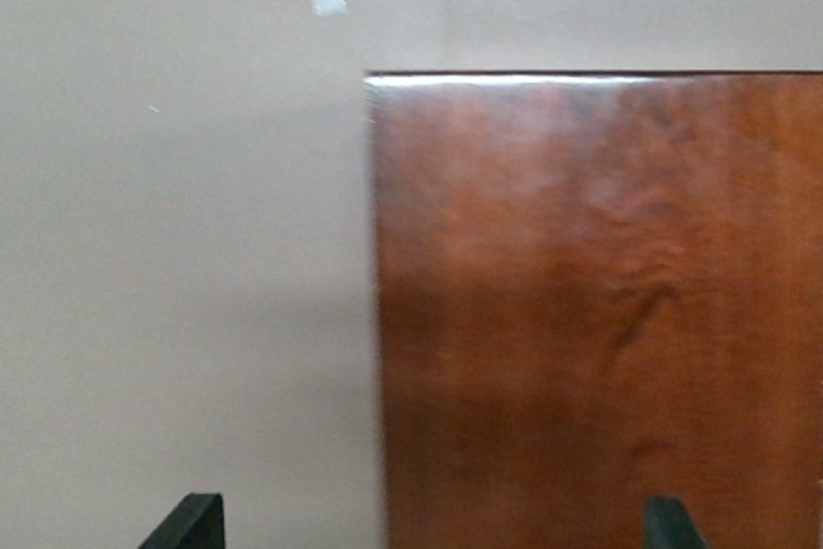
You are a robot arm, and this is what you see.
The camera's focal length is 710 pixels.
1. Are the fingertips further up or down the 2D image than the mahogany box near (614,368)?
Down.
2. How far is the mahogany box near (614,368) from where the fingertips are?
24 centimetres.
